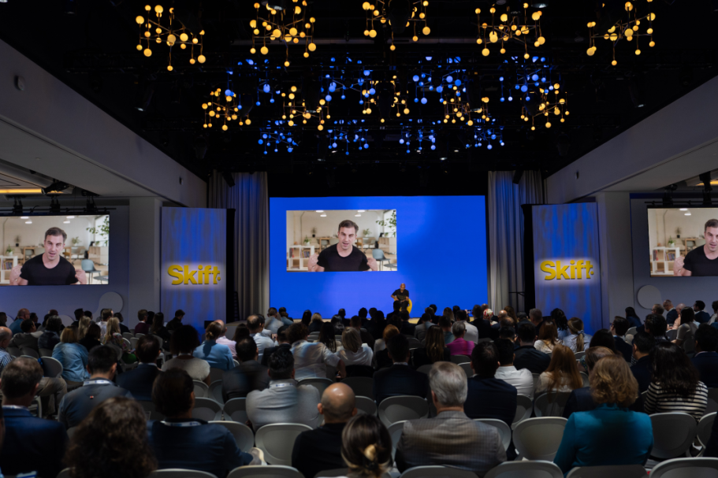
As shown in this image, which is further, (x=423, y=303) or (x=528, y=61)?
(x=423, y=303)

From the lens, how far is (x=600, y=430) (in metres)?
2.96

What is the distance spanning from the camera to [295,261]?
16.1m

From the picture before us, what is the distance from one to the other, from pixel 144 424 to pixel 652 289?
1419cm

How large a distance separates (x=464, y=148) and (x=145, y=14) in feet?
26.1

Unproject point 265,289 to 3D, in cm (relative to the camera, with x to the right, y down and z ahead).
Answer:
(-264, 144, 1621)

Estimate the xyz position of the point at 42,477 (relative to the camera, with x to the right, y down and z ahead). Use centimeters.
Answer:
(-161, 121, 291)

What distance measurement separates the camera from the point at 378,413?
14.1 feet

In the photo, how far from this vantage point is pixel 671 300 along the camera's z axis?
14072 millimetres

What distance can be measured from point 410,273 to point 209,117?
766cm

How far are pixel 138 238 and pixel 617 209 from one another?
1146 cm

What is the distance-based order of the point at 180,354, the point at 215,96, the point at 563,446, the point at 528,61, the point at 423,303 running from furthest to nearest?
1. the point at 423,303
2. the point at 215,96
3. the point at 528,61
4. the point at 180,354
5. the point at 563,446

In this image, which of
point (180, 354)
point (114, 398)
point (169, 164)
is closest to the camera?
point (114, 398)

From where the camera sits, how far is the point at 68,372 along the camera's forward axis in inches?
253

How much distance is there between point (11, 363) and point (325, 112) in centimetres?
1030

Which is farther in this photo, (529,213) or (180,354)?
(529,213)

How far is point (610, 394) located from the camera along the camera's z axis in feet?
9.91

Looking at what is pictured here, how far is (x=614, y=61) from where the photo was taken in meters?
7.17

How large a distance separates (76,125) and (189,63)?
80.0 inches

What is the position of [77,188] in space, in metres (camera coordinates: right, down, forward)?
(-6.87, -1.23, 14.10)

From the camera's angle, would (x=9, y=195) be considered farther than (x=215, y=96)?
Yes

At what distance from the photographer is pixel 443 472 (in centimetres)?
263

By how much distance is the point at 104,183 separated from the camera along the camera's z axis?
11.7m
